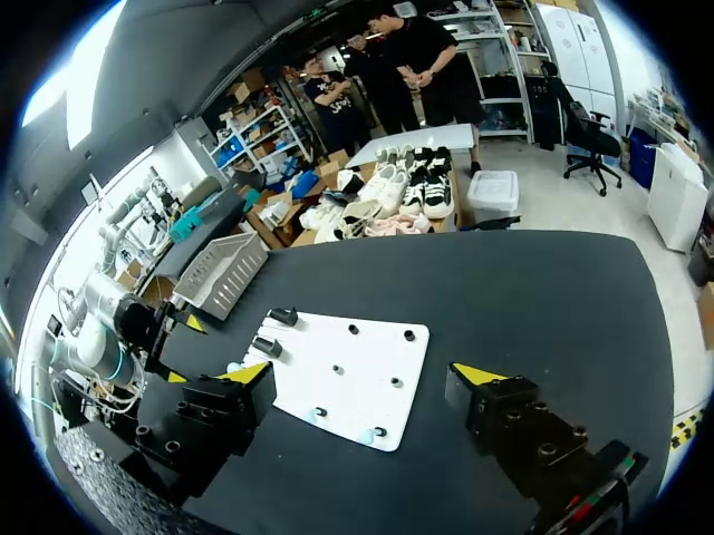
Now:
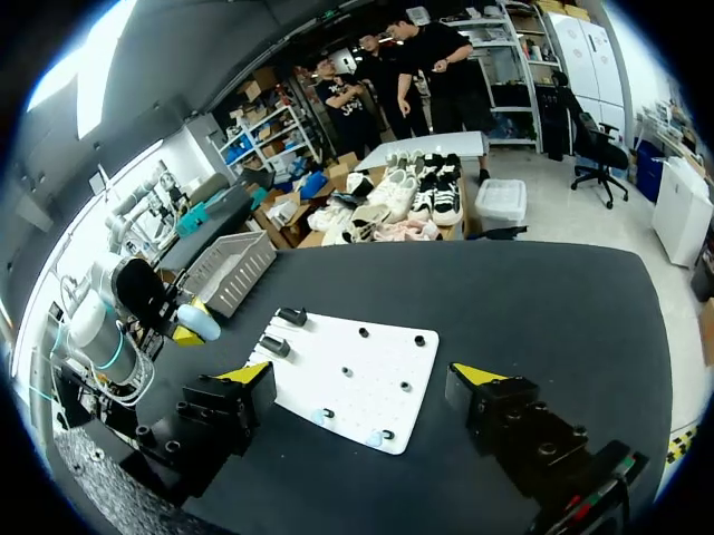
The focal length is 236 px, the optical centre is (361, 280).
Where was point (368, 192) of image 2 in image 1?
[359, 188]
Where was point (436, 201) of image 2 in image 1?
[427, 194]
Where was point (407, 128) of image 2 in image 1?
[398, 123]
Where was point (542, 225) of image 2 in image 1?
[535, 215]
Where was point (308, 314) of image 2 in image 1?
[299, 314]
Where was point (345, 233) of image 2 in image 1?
[336, 230]
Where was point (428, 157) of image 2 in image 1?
[418, 151]
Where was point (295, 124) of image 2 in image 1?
[284, 124]
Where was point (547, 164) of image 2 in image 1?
[538, 154]
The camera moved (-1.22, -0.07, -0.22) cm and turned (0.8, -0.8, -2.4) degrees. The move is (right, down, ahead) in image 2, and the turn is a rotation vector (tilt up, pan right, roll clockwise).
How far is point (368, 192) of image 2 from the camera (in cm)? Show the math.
In image 1: (359, 188)
Lens distortion: small
Without the rotation = (359, 188) rotated by (-0.8, 0.8, 2.4) degrees = (366, 192)
Parallax in x = 366 - 368 = -2 px, too small to triangulate
Depth ≈ 100.8 cm
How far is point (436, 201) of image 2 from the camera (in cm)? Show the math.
In image 1: (427, 194)
Lens distortion: small
Without the rotation = (427, 194) rotated by (-0.8, 0.8, 2.4) degrees = (434, 200)
Parallax in x = 434 - 436 = -2 px, too small to triangulate
Depth ≈ 82.2 cm
